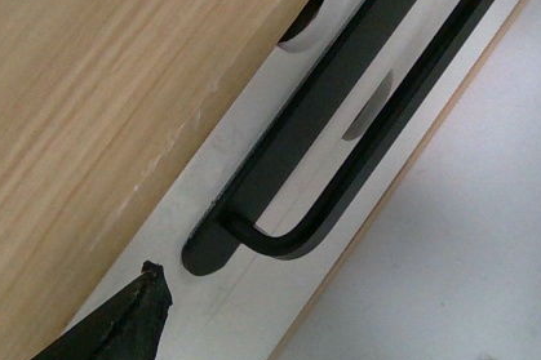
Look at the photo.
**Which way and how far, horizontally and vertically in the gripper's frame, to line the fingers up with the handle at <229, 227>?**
left: 4.1 cm / down: 4.1 cm

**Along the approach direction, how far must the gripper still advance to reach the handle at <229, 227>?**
about 7.1 cm

